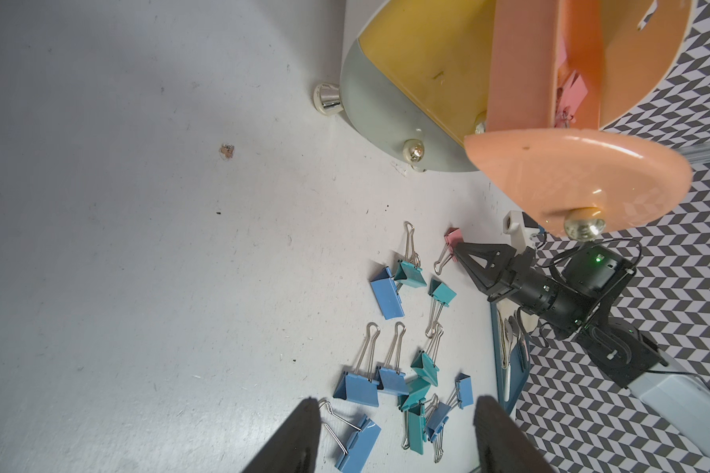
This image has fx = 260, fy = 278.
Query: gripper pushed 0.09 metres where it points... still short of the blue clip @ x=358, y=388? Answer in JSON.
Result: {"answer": true}
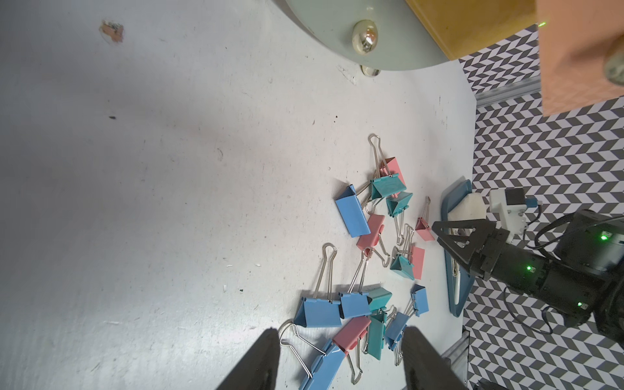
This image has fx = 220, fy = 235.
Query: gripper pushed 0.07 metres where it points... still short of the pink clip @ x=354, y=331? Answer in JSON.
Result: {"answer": true}
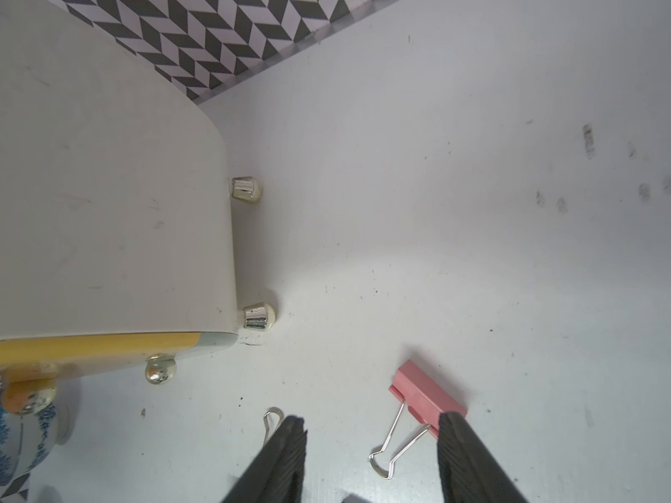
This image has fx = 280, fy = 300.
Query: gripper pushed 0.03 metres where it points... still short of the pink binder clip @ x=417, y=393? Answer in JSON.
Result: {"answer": true}
